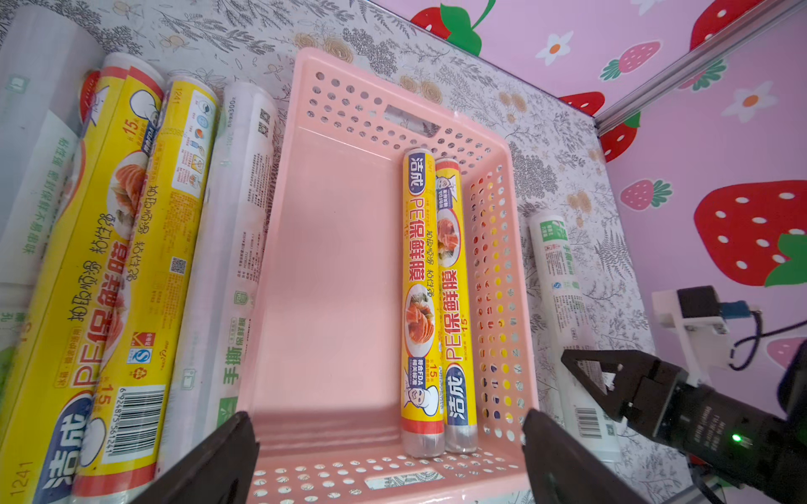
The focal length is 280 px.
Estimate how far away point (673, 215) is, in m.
0.582
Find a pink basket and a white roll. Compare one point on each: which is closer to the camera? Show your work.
Pink basket: at (320, 385), depth ≈ 25.6 cm
White roll: at (589, 426), depth ≈ 34.0 cm
Comparison: 25.6 < 34.0
Closer to the camera: pink basket
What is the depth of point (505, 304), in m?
0.310
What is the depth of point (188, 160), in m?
0.226
